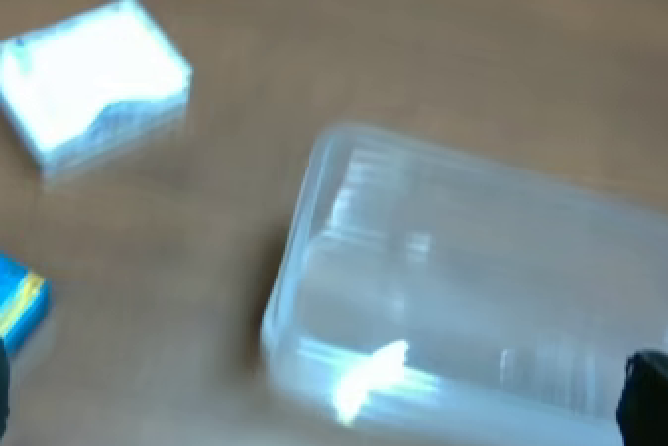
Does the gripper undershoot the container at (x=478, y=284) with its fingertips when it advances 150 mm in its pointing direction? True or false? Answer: True
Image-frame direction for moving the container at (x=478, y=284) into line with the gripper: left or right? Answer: Left
